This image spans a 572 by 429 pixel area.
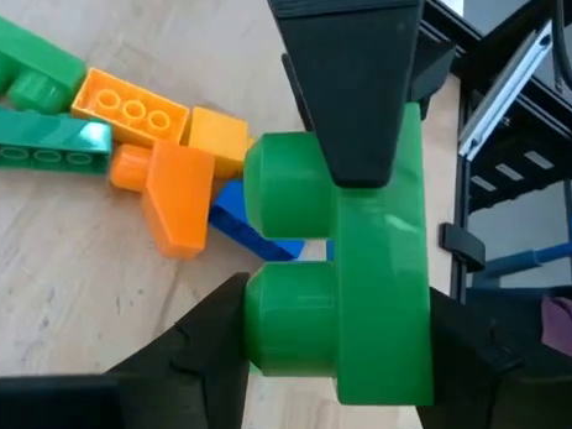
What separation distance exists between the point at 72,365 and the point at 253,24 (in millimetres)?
297

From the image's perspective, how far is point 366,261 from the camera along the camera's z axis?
0.277ft

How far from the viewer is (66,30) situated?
0.269 meters

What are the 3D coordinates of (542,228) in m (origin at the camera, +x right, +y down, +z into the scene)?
(1.205, 0.064, 1.877)

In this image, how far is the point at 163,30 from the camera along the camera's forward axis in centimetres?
30.5

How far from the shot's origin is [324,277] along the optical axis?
9.0 centimetres

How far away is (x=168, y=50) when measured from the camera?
11.88 inches

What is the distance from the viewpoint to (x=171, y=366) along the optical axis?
6.0 centimetres

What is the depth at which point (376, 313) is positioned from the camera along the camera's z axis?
0.082m

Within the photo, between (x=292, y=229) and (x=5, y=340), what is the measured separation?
0.626 feet

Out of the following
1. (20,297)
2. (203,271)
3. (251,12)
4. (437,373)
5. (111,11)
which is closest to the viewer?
(437,373)

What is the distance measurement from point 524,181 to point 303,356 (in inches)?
24.15

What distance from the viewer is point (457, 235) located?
0.378 metres

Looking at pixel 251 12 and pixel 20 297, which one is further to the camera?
pixel 251 12

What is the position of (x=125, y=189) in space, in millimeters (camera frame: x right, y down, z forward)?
(-103, -16, 254)

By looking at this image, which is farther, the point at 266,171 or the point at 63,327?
the point at 63,327

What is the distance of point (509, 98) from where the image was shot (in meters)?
0.421

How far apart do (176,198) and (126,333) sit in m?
0.083

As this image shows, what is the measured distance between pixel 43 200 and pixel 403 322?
224mm

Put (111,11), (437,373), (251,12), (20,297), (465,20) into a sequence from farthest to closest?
(465,20)
(251,12)
(111,11)
(20,297)
(437,373)

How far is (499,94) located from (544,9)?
8.5 cm

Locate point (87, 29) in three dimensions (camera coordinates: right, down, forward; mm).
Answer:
(-139, -129, 276)

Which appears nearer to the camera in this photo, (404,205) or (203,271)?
(404,205)
